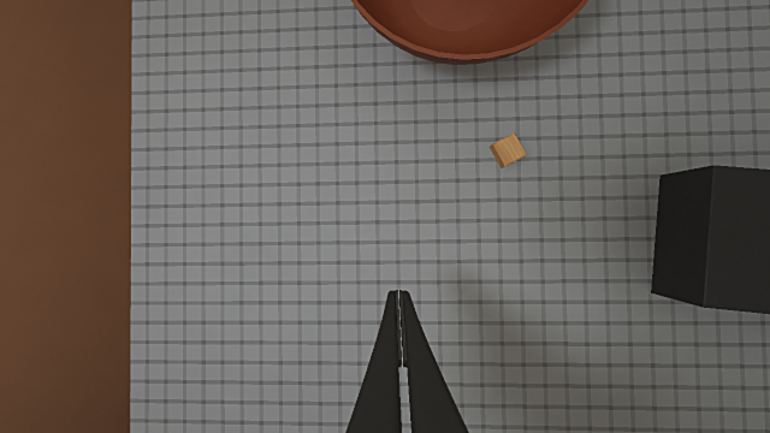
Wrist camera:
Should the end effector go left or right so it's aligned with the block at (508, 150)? Right.
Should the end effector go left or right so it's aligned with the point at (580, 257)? Right.
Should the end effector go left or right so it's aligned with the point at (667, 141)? Right.
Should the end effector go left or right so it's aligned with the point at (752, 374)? Right.
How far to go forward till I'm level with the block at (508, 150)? Around 4.2 inches.
